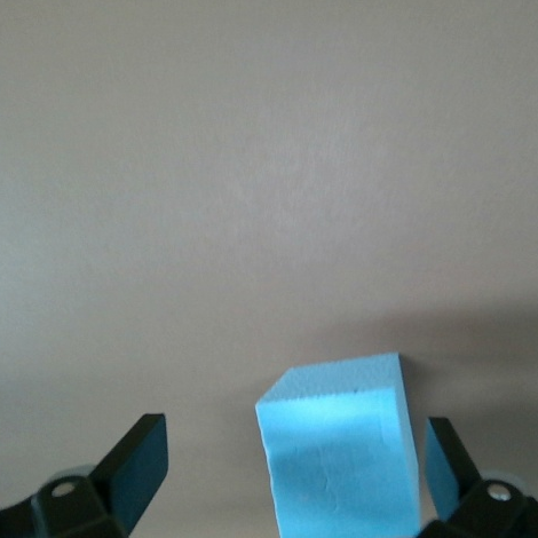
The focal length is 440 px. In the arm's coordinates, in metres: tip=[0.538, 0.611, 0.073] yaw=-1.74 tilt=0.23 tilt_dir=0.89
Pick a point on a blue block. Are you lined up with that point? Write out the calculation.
Blue block: at (338, 452)
Where the gripper would land: (303, 421)
Error right in the image ≈ 0.013 m
Error up in the image ≈ -0.012 m
Image right, in the arm's axes = (cos(yaw), sin(yaw)) = (cos(-1.74), sin(-1.74)) = (-0.168, -0.986)
Image up, in the arm's axes = (-sin(yaw), cos(yaw)) = (0.986, -0.168)
Move = error right · image right + error up · image up = 0.013 · (-0.168, -0.986) + (-0.012) · (0.986, -0.168) = (-0.014, -0.011) m
New position = tip + move = (0.538, 0.611) + (-0.014, -0.011) = (0.524, 0.600) m
Distance to move = √((-0.014)² + (-0.011)²) = 0.018 m
Lined up (within 0.02 m)? 0.018 < 0.02, so yes
